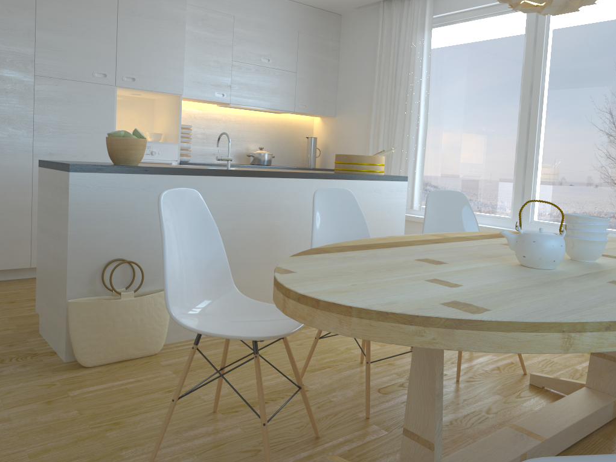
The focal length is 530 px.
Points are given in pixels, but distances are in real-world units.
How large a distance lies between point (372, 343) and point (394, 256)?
58.2 inches

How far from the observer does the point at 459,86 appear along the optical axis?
4891 mm

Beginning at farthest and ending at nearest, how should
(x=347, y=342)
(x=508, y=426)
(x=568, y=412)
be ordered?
(x=347, y=342)
(x=568, y=412)
(x=508, y=426)

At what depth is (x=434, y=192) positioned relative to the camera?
9.95 ft

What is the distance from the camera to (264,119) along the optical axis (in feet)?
19.5

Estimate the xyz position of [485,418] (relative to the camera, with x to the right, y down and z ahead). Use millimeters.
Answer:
(735, 774, 2261)

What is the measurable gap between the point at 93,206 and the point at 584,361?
108 inches

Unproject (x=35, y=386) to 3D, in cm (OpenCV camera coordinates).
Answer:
(-116, 66, 233)

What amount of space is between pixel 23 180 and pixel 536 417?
12.2 ft

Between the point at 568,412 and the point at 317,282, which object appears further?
the point at 568,412

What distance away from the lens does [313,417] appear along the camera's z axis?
201 cm

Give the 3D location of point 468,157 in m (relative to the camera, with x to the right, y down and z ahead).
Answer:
(1.47, -0.68, 4.86)

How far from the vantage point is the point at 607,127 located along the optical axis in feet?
12.9

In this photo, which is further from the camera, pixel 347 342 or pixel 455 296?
pixel 347 342

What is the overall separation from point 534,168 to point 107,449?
3.77 metres

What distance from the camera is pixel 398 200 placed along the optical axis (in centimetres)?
396

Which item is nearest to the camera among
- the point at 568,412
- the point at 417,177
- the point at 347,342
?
the point at 568,412

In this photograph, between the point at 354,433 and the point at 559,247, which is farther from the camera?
the point at 354,433

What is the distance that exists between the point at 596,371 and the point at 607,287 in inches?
44.1

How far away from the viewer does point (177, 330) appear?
2.95m

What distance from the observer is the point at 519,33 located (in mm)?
4414

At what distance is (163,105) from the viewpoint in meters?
4.94

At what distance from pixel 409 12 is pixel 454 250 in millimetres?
3880
